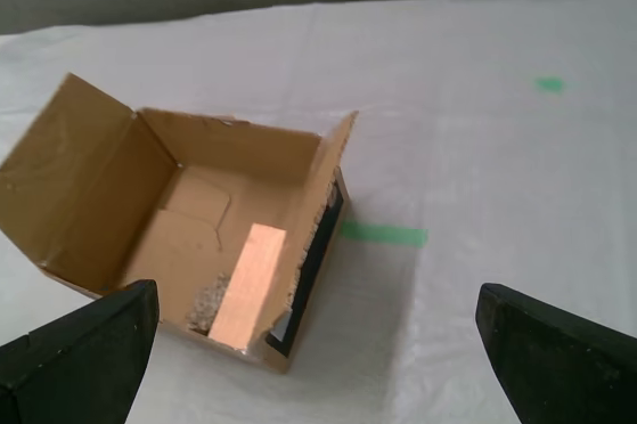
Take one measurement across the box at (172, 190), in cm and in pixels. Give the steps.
True size ≈ 30.3 cm
Edge pixels: (23, 137), (328, 246)
Size in pixels = √((328 − 23)² + (246 − 137)²) = 324 px
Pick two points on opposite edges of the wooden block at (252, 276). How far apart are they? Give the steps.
True size ≈ 11.8 cm
Edge pixels: (227, 344), (272, 227)
Size in pixels = √((272 − 227)² + (344 − 227)²) = 125 px
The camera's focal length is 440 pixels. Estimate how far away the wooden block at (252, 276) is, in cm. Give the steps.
Depth = focal length × true size / size in pixels = 440 × 11.8 / 125 = 41.5 cm
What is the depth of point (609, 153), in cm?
43.8
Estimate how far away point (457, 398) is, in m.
0.366
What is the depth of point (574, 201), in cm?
42.5
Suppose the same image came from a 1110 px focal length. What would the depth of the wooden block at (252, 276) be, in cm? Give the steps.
Depth = focal length × true size / size in pixels = 1110 × 11.8 / 125 = 104.8 cm
